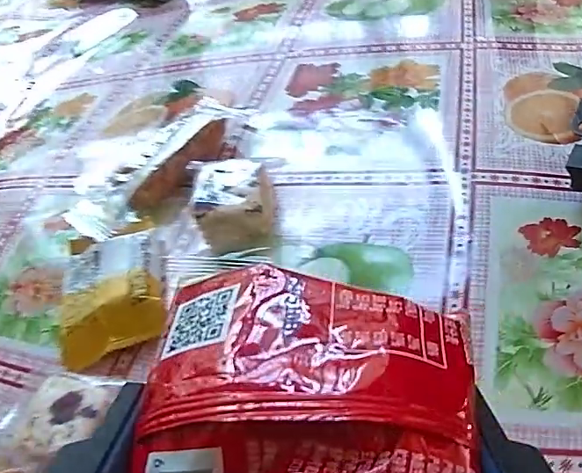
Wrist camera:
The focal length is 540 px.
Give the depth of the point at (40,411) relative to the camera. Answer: The depth is 173 mm.
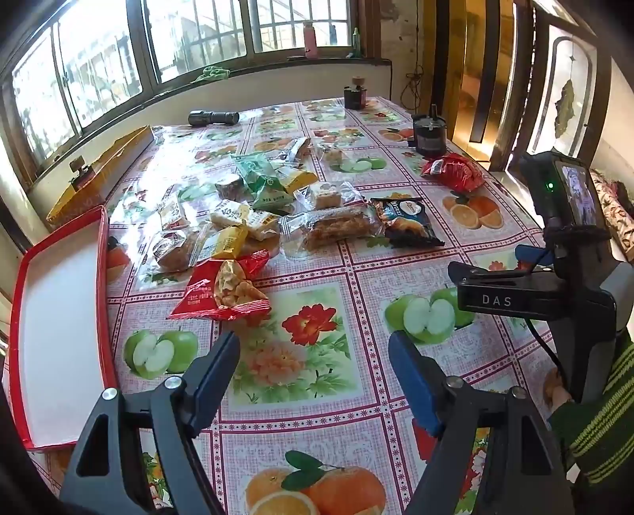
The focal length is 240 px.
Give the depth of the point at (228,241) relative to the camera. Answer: The depth is 216 mm.
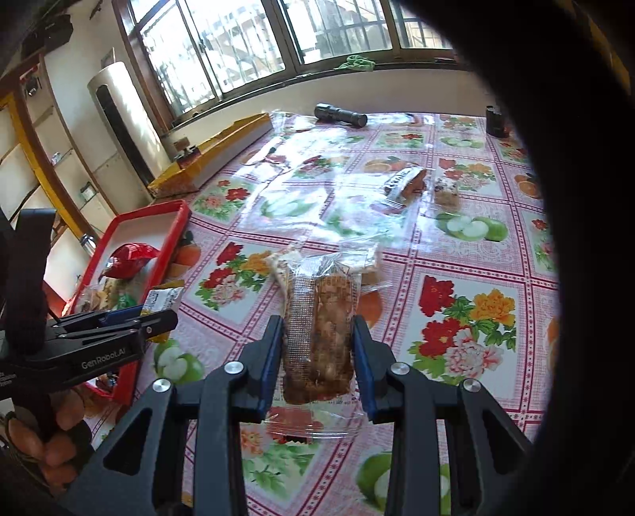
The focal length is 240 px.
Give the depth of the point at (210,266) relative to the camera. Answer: The depth is 290 mm.
